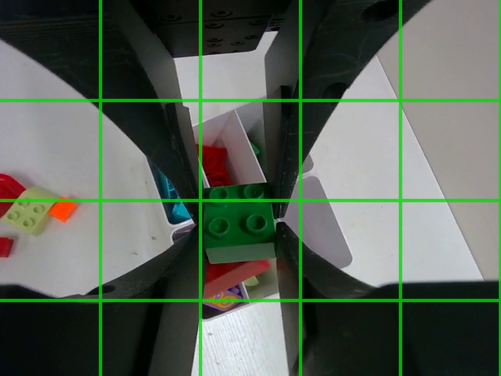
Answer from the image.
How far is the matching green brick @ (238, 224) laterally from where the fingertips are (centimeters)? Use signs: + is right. -0.1
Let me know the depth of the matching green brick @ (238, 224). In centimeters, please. 13.8
